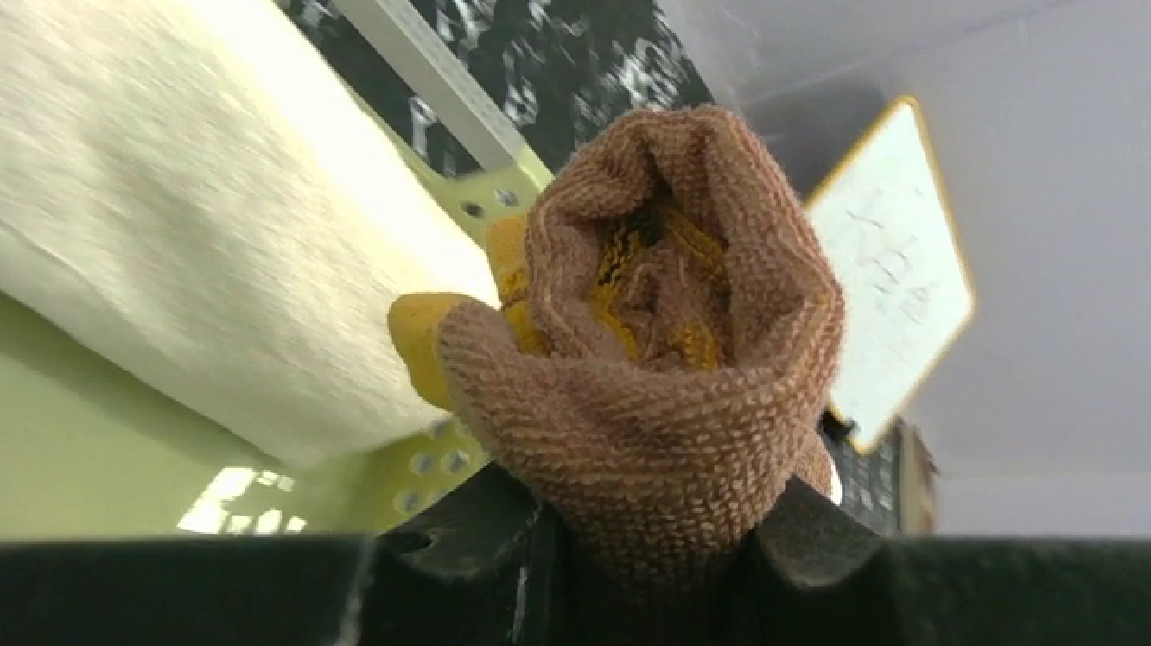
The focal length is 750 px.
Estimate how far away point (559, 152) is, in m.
0.419
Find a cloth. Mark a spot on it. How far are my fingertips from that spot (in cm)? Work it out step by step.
Where the fingertips would meet: at (650, 411), depth: about 14.9 cm
Cloth: at (187, 204), depth: about 18.0 cm
Ahead = object depth - fingertip depth = 18.0 - 14.9 = 3.1 cm
Right of the fingertips: about -11.3 cm
Down from the fingertips: about -4.6 cm
Total distance = sqrt(ahead^2 + right^2 + down^2) = sqrt(3.1^2 + (-11.3)^2 + (-4.6)^2) = 12.6 cm
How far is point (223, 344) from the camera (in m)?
0.200
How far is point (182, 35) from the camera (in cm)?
17.0
